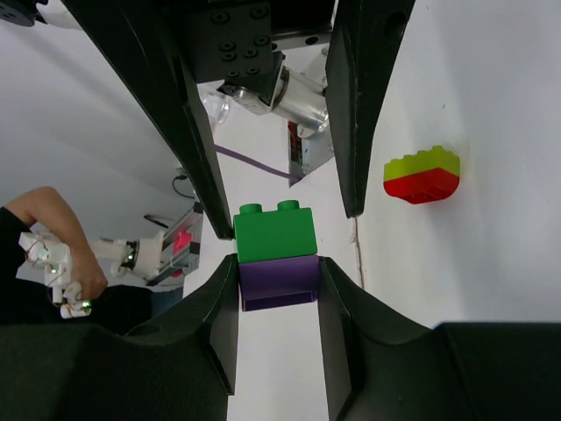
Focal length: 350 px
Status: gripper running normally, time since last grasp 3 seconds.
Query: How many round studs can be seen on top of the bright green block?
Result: Two round studs can be seen on top of it.
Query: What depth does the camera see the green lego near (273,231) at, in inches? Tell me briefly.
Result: Roughly 5.3in from the viewpoint.
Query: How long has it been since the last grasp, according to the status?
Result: 3 seconds
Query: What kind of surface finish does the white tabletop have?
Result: The tabletop looks smooth and plain, with no printed pattern.
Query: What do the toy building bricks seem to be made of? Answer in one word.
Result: Plastic
